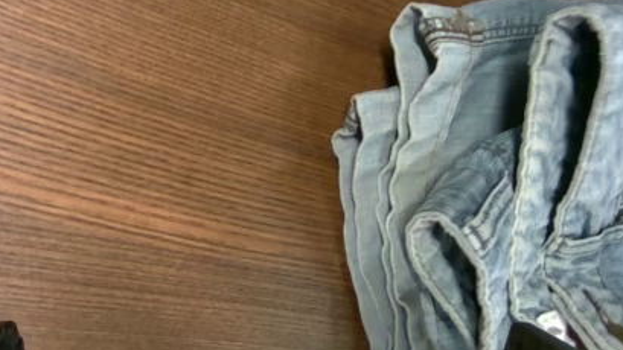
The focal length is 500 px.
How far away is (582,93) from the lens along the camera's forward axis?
18.7 centimetres

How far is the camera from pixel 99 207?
0.585ft

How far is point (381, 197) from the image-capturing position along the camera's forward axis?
0.211 metres

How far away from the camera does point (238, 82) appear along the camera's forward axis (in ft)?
0.657

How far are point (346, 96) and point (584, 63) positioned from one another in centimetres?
9.1

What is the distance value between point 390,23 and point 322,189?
8.3 centimetres

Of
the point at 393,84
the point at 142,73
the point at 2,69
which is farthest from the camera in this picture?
the point at 393,84

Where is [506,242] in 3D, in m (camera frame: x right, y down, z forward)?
(0.069, 0.024, 0.184)

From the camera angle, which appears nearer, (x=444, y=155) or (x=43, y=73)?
(x=43, y=73)

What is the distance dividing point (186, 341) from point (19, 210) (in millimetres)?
82

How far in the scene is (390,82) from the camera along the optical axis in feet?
0.766

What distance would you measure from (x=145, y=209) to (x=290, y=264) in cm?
6.7

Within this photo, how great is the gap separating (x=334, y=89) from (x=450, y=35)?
52 mm

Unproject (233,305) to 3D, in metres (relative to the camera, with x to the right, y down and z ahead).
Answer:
(-0.033, 0.055, 0.206)

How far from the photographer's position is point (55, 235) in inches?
6.77

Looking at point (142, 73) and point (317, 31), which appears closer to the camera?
point (142, 73)

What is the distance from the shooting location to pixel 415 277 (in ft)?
0.668

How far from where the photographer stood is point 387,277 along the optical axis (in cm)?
21.0

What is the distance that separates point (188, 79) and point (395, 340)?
0.137m

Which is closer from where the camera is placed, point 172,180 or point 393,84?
point 172,180

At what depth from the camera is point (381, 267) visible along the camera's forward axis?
0.213 m

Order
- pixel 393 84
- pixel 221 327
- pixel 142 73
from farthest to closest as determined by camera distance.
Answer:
pixel 393 84 → pixel 221 327 → pixel 142 73

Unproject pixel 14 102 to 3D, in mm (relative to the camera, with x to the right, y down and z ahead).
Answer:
(-104, -25, 163)
